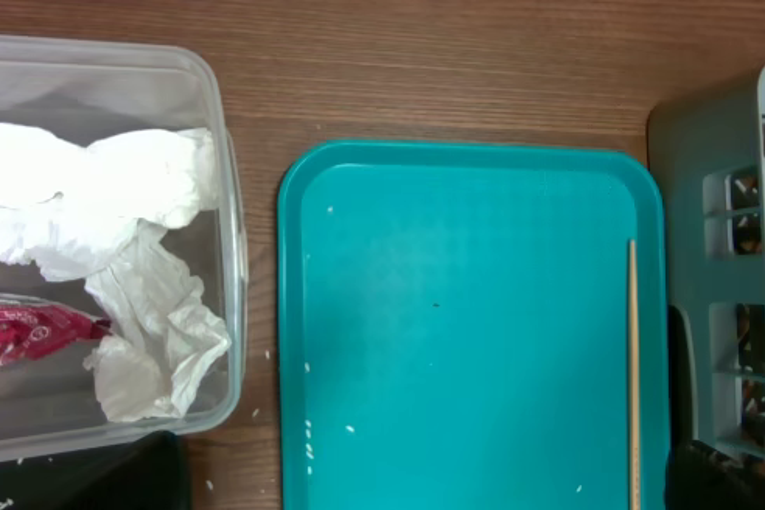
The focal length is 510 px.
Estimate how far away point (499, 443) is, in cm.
38.8
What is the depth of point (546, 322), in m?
0.401
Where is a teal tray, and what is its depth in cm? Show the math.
Location: (451, 282)
Edge pixels: (280, 350), (666, 350)
Size in the image = 666 - 280 = 386 px
True size ≈ 30.4 cm
Distance from the camera = focal length · true size / size in the image = 510 · 30.4 / 386 = 40.2 cm
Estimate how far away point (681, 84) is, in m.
0.446
